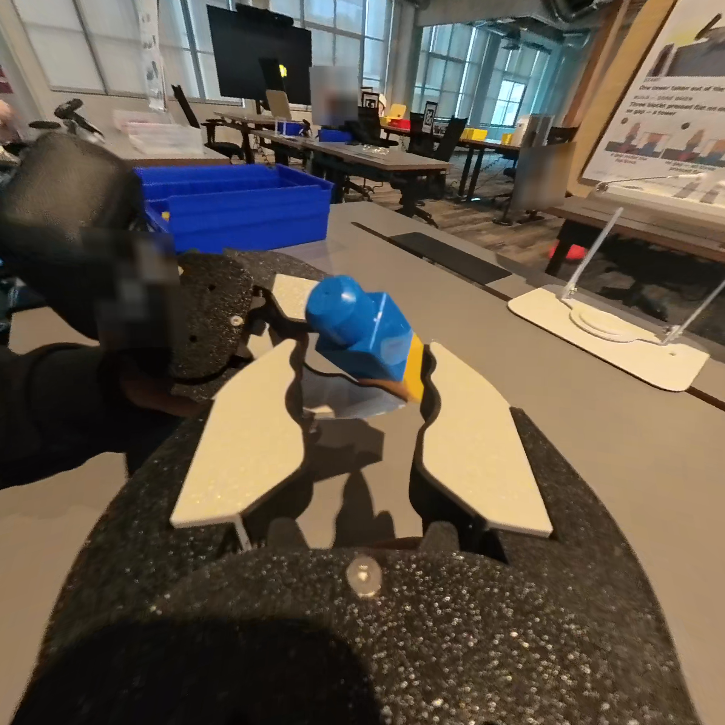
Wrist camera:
Distance (the blue block at (360,329), the instruction board at (674,105)) - 20.4 inches
lens-to-spot at (385,483) distance - 9.2 inches
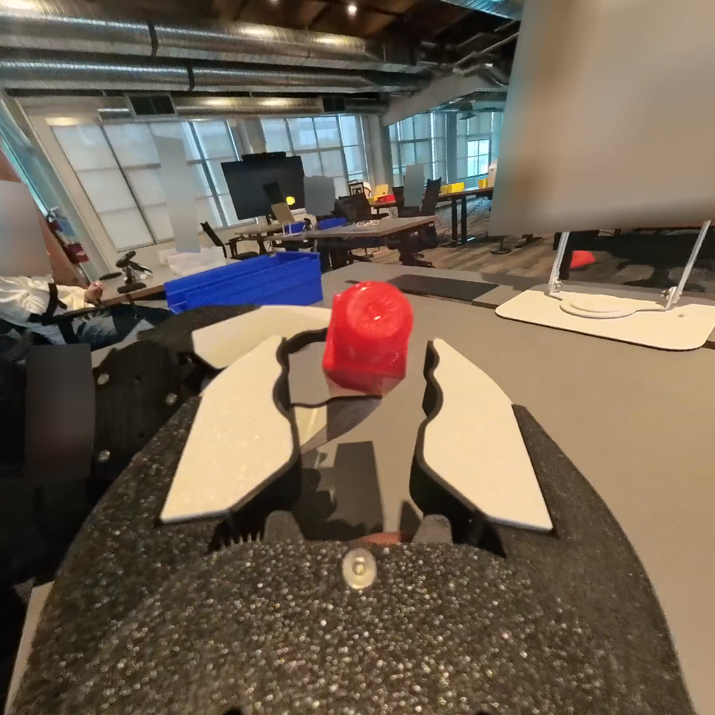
Distance (the blue bin at (247,282), the tabletop at (580,406)) - 20.9 inches
lens-to-blue bin at (247,282) distance - 22.0 inches
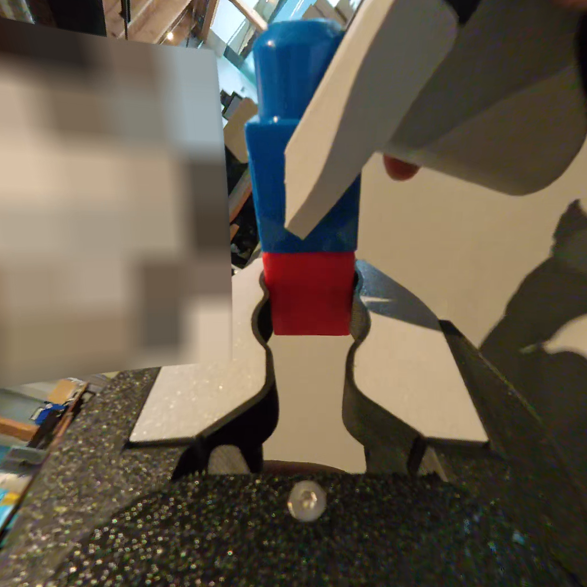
Distance (the blue mega block at (271,178), the red block at (309,298)) - 1.8 inches
lens-to-spot at (270,344) distance - 14.6 inches
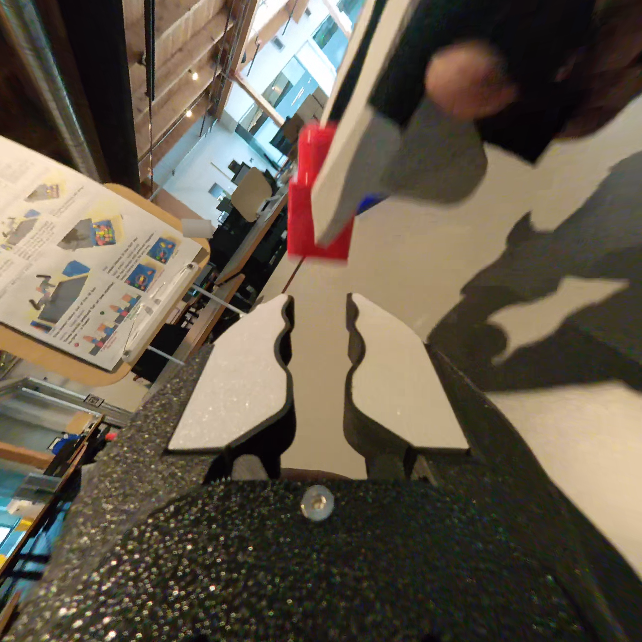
Distance (the instruction board at (87,271), the spot at (466,462)) - 24.3 inches
lens-to-instruction board at (87,271) distance - 18.6 inches
